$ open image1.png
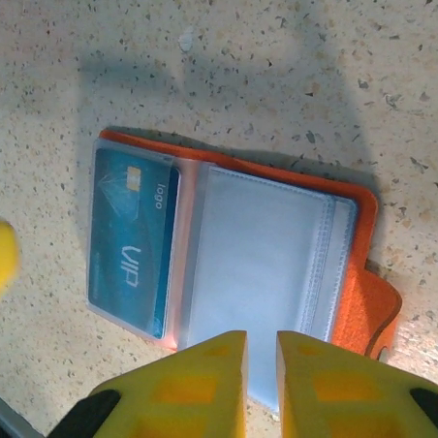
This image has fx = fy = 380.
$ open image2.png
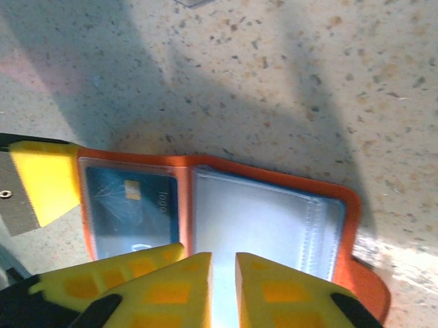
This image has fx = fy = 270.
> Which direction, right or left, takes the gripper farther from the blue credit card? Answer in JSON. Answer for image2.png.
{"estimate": "right"}
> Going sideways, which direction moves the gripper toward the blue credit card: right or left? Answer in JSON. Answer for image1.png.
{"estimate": "left"}
